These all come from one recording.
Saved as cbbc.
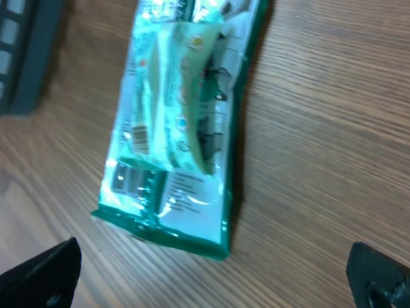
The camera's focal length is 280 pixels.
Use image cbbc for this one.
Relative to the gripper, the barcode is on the left.
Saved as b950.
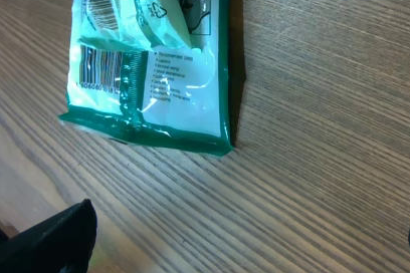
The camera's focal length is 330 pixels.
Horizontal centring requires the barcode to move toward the right.
